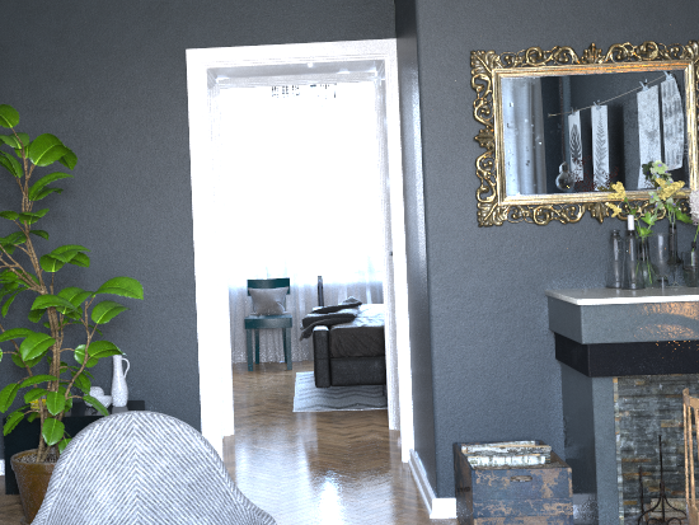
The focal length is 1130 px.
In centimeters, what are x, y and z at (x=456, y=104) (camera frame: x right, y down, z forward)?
(47, -69, 499)

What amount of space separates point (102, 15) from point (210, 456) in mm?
3693

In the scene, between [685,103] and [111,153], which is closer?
[685,103]

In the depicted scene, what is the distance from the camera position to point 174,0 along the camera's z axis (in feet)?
19.8

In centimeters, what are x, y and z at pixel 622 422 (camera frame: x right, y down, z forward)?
(116, 68, 502)

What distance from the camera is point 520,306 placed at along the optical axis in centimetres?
503

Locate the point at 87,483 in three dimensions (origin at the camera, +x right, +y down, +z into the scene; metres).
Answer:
(-0.69, 0.58, 2.94)

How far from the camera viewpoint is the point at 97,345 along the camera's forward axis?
4.93 metres

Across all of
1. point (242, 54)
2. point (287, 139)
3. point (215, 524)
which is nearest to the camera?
point (215, 524)

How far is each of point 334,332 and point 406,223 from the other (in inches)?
85.6

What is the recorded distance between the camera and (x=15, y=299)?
6075 millimetres

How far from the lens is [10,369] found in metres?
6.09

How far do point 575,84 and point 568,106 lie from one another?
10 centimetres

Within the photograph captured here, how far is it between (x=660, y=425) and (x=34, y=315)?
285 centimetres

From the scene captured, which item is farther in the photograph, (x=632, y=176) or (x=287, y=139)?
(x=287, y=139)

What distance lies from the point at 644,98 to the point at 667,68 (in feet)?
0.53

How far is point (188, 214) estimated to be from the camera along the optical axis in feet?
20.0

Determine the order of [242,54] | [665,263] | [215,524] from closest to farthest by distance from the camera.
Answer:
1. [215,524]
2. [665,263]
3. [242,54]

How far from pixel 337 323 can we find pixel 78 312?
3529 millimetres

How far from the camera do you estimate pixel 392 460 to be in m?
6.21

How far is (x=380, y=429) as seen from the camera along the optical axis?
281 inches

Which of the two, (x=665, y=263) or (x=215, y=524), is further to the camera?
(x=665, y=263)

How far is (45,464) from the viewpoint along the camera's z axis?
4867 mm
